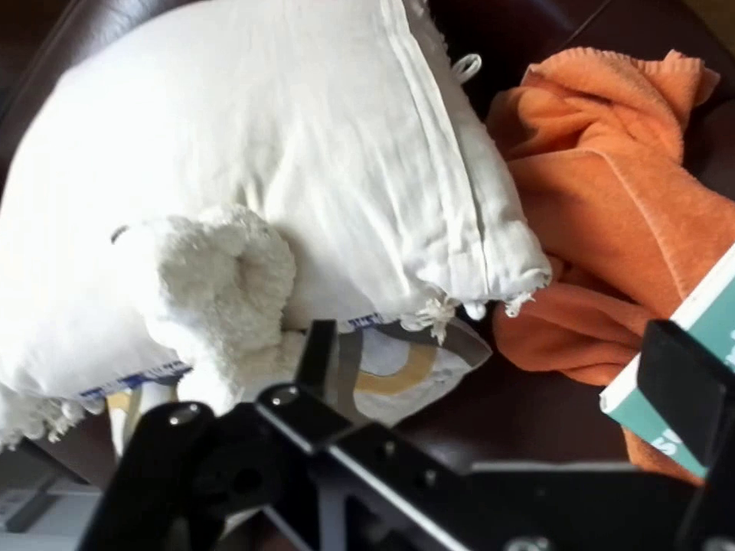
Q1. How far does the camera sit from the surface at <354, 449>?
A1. 91 mm.

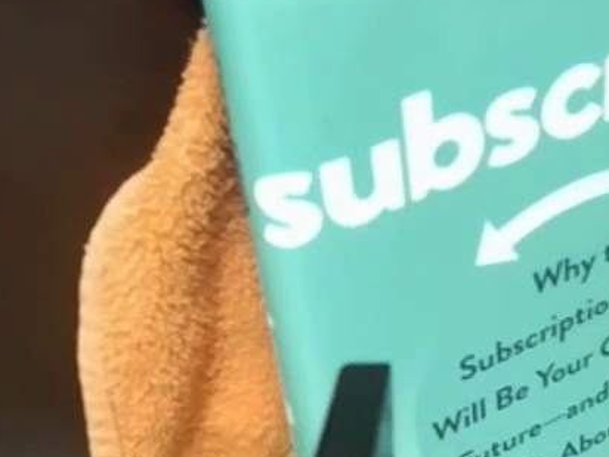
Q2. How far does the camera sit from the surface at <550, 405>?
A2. 282 mm.

